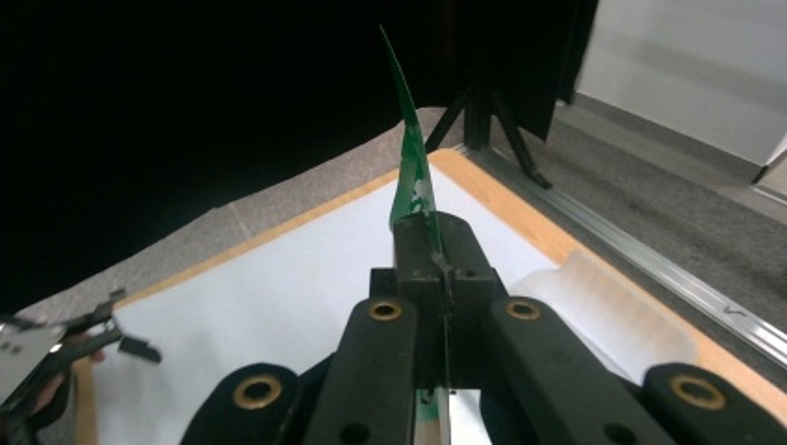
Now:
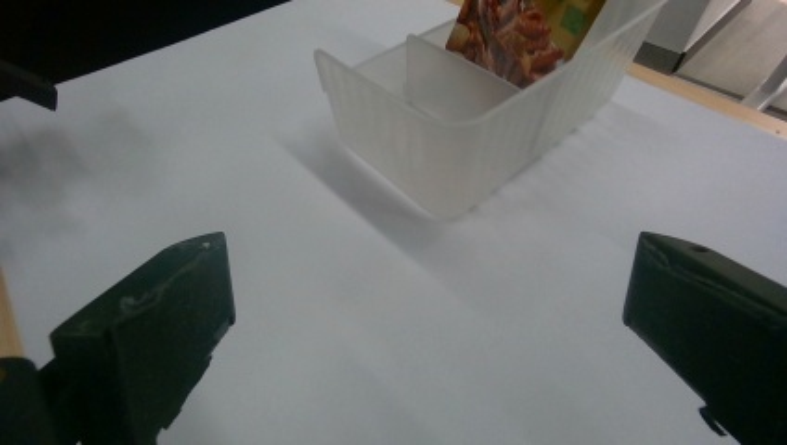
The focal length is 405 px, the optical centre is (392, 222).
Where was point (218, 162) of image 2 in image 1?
hidden
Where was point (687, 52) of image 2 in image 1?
[770, 165]
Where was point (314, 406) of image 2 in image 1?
out of view
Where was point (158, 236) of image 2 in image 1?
out of view
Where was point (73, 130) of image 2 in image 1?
[168, 355]
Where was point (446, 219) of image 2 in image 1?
out of view
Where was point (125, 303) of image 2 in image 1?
on the gripper
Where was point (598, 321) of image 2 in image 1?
out of view
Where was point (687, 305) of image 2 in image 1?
on the gripper
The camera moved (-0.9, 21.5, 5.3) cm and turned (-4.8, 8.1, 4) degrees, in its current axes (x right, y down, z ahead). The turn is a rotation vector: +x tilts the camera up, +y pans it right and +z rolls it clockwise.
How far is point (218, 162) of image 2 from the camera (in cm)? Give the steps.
Same point in image 1: hidden, so can't triangulate
Depth ~ 32.9 cm
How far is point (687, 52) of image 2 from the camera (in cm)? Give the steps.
Same point in image 1: (770, 165)
Lens distortion: small
Without the rotation = (770, 165) rotated by (4.8, -8.1, -4) degrees = (675, 116)
Shift in y = 116 - 52 = 64 px
Pixels from centre = 116 - 222 = -106 px
Depth = (focal length * move down - pixels from centre * move ahead) / shift = (405 * 21.5 - (-106) * 5.3) / 64 = (8707.5 - (-561.8)) / 64 = 9269.3 / 64 = 144.8 cm
